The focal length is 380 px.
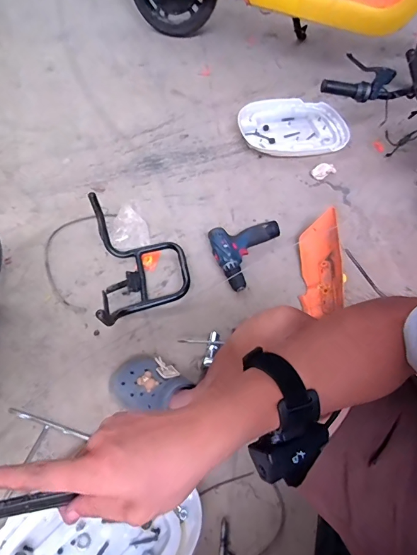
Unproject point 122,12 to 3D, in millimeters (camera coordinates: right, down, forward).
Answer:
(-390, -1205, 1705)

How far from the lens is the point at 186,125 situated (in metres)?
1.271

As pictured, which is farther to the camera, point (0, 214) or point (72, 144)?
point (72, 144)

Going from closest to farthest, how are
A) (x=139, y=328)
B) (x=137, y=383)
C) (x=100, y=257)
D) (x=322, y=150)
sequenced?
(x=137, y=383), (x=139, y=328), (x=100, y=257), (x=322, y=150)

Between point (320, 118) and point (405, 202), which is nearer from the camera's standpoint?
point (405, 202)

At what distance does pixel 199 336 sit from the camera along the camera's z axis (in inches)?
34.46

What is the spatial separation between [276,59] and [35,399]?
59.18 inches

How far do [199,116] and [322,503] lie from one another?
3.935ft

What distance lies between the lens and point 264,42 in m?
1.594

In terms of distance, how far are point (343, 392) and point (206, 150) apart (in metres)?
1.033

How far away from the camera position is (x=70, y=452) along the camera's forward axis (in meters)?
0.726

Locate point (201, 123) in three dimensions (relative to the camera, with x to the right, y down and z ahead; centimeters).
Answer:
(-2.5, -52.8, 128.2)

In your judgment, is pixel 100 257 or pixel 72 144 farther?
pixel 72 144

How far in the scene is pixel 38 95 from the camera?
1323 mm

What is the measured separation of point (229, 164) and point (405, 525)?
102.4 cm

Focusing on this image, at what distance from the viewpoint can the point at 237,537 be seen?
25.90 inches

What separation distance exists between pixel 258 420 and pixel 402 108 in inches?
57.93

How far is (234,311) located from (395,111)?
1060mm

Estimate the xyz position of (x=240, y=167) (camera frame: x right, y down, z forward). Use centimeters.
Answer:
(10.2, -34.6, 118.4)

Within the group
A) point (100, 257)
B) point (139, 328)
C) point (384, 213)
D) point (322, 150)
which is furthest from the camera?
point (322, 150)

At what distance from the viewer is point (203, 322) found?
0.898m

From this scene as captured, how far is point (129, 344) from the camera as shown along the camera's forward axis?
853mm

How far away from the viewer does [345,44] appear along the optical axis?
1614 mm
